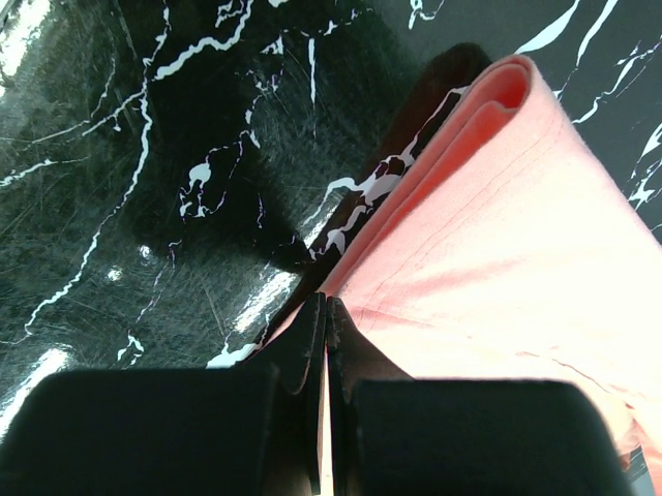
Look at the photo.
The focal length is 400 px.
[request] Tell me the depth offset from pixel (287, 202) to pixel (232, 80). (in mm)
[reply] -28 mm
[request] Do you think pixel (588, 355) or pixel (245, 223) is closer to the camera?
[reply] pixel (245, 223)
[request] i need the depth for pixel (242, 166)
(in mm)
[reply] 124 mm
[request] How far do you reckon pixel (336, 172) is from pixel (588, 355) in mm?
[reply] 250 mm
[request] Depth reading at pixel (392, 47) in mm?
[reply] 121 mm
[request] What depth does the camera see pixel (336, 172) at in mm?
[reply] 138 mm
